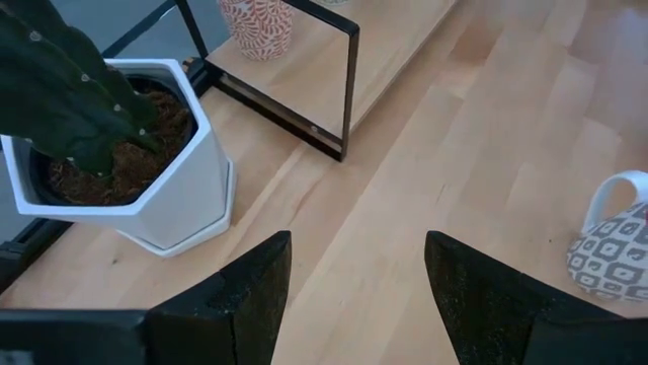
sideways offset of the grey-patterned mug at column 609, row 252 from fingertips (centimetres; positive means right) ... 22.8
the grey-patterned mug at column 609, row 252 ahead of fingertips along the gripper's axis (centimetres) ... 14.3
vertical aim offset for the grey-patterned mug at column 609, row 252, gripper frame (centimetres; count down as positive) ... 9.2
